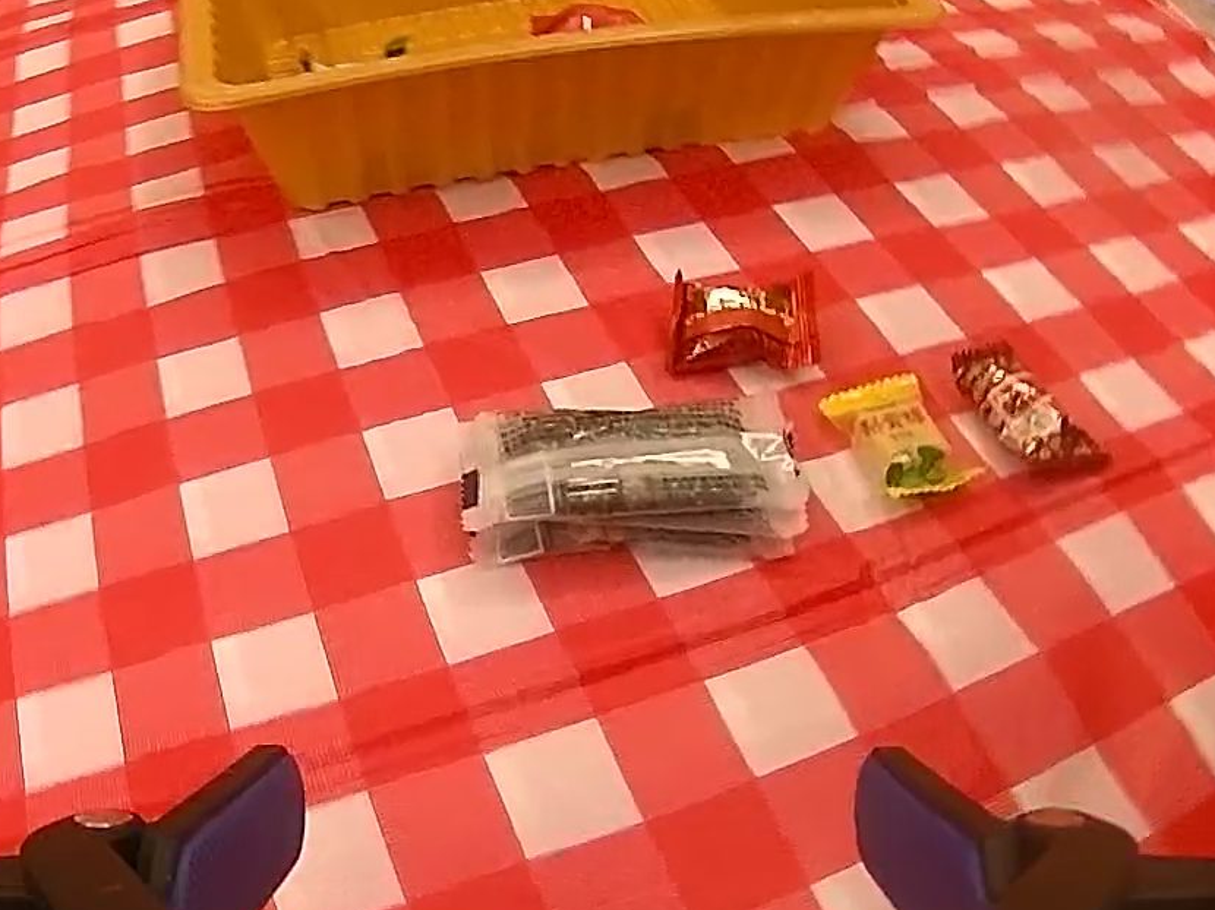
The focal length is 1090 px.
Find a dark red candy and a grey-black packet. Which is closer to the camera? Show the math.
Dark red candy: pixel (1025, 426), depth ≈ 30.0 cm
Grey-black packet: pixel (630, 484), depth ≈ 27.1 cm
Depths: 27.1 < 30.0
Answer: grey-black packet
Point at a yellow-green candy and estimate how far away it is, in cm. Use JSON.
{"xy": [901, 441], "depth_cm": 29.6}
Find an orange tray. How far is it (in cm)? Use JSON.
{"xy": [524, 79], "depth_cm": 35.0}
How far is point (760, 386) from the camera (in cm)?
32.5
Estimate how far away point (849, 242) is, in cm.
37.3
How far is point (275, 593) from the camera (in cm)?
27.4
